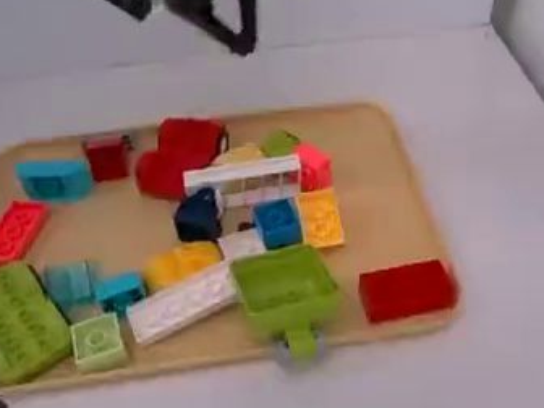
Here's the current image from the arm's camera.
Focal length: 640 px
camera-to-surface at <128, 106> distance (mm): 674
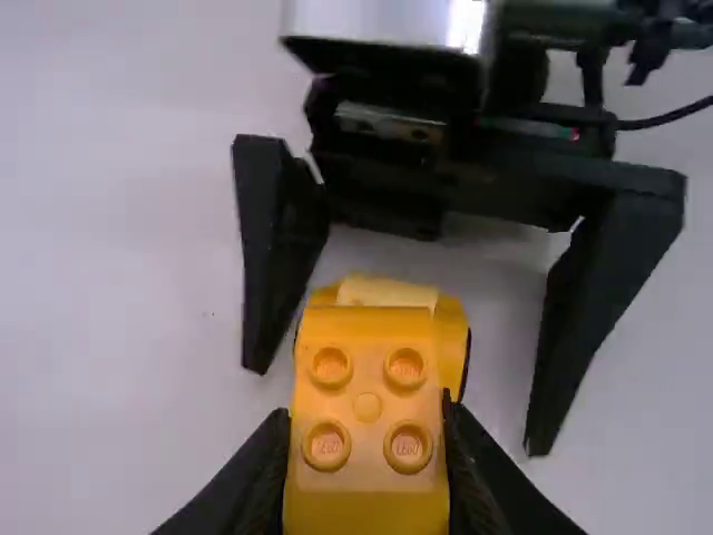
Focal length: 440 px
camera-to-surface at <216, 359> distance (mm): 175
